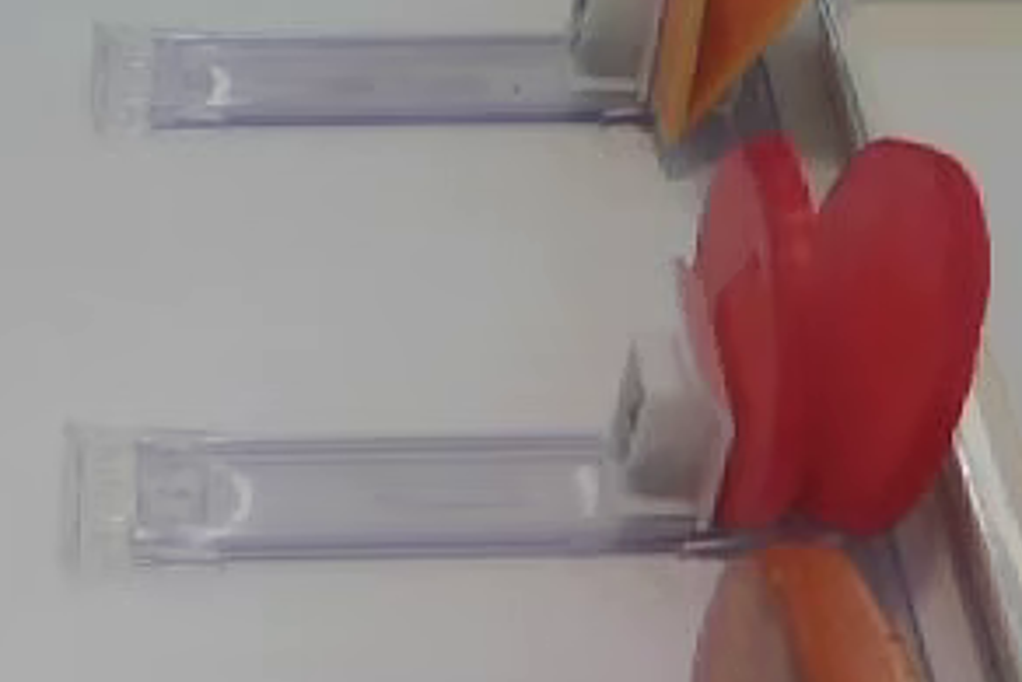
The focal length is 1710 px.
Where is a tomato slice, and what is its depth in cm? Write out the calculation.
Location: (901, 260)
Edges: (887, 524), (906, 144)
Apparent size = sqrt((906 - 887)^2 + (524 - 144)^2) = 380 px
Real size ≈ 7.7 cm
Depth = focal length * real size / apparent size = 1710 * 7.7 / 380 = 34.6 cm
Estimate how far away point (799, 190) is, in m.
0.340
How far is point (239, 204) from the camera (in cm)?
45.2
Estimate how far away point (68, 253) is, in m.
0.439
